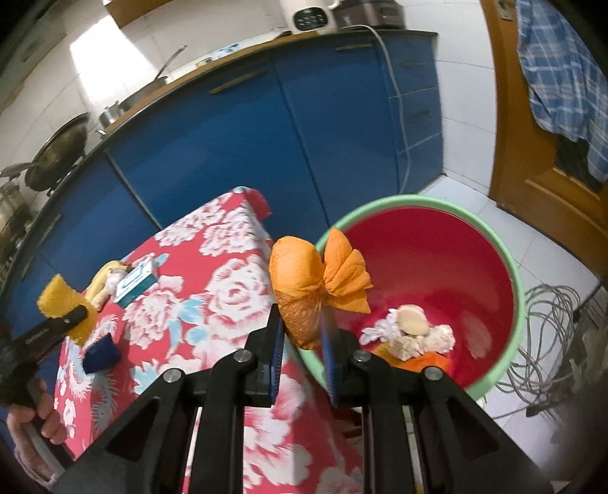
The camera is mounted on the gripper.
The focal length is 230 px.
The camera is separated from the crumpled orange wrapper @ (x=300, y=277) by 0.114 m.
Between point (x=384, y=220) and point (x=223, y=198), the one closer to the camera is point (x=384, y=220).
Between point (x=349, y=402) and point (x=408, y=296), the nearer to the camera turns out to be point (x=349, y=402).
